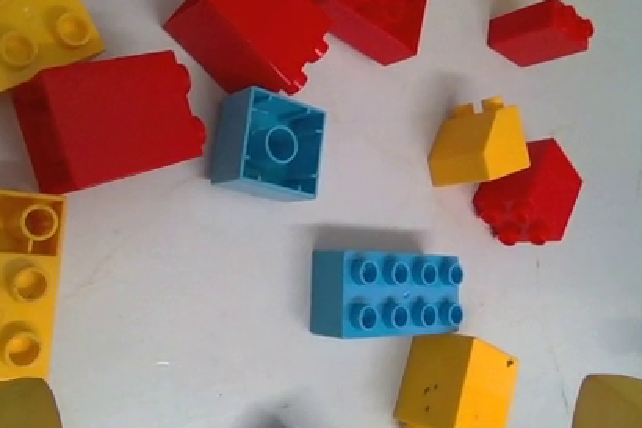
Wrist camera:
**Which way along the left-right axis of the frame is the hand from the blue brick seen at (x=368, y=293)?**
left

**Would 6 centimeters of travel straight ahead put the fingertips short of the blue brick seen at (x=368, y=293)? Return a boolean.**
true

